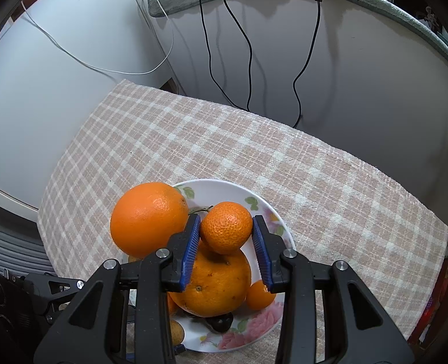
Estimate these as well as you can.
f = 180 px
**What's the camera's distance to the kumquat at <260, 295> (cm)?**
12.0 cm

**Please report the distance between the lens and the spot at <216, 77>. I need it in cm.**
44.5 cm

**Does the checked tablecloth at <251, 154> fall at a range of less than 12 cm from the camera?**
No

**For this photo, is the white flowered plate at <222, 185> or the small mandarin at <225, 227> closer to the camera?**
The small mandarin

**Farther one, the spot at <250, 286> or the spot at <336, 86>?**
The spot at <336, 86>

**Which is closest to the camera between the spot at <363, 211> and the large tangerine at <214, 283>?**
The large tangerine at <214, 283>

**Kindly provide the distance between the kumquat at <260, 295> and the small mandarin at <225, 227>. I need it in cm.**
7.1 cm

